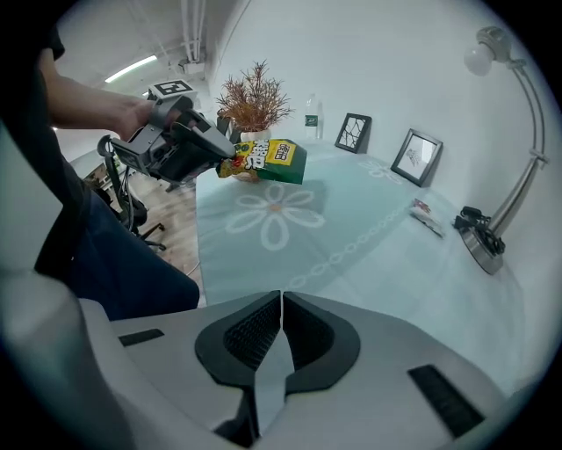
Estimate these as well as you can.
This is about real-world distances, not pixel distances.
distance from the spot at pixel [289, 259] to the spot at pixel [385, 308]: 11.9 cm
depth of the spot at pixel [349, 110]: 41.0 cm
the spot at pixel [250, 172] depth estimate: 19.8 cm
the spot at pixel [349, 110] / the spot at pixel [250, 172] distance: 55.8 cm
the spot at pixel [181, 192] depth beyond the spot at pixel [385, 308]: 178.2 cm
the spot at pixel [229, 197]/the spot at pixel [174, 246] farther from lens: The spot at pixel [174, 246]
